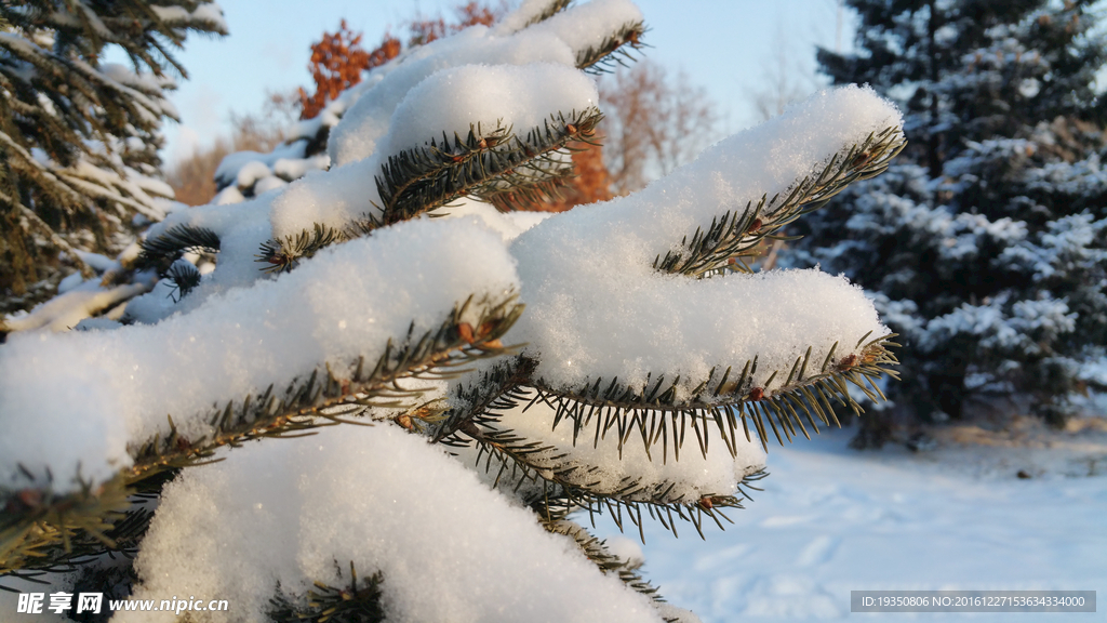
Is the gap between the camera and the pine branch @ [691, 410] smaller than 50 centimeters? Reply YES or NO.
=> YES.
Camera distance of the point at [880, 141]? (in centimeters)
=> Approximately 25.9 centimeters.
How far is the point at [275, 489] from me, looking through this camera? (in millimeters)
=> Approximately 254 millimeters.
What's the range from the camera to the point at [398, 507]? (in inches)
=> Approximately 9.6 inches.
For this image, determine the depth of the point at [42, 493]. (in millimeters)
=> Approximately 167 millimeters.
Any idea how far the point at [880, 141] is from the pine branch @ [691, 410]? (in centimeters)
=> Approximately 12.4 centimeters.
